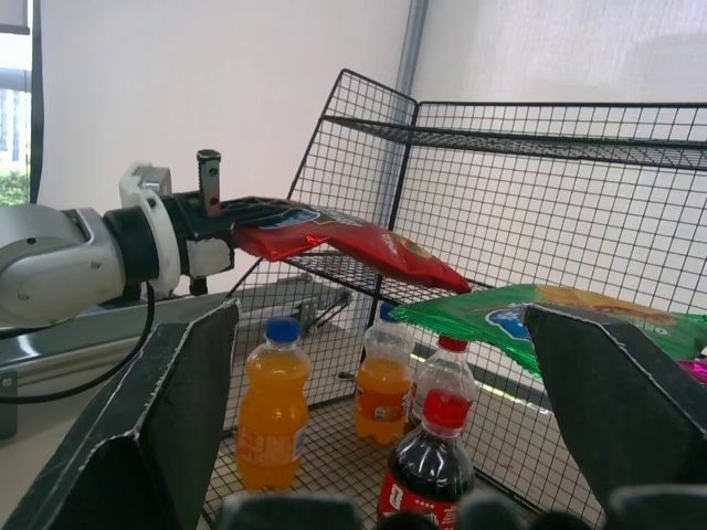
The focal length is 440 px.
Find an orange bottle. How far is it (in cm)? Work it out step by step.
Location: (273, 414)
Endpoints: (243, 400), (308, 409)
Apparent size = √((308 - 243)² + (409 - 400)²) = 66 px
Actual size ≈ 5.6 cm
Distance = focal length · actual size / apparent size = 440 · 5.6 / 66 = 37.3 cm
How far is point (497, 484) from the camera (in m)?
0.43
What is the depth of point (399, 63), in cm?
91.5
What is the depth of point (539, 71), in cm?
74.3
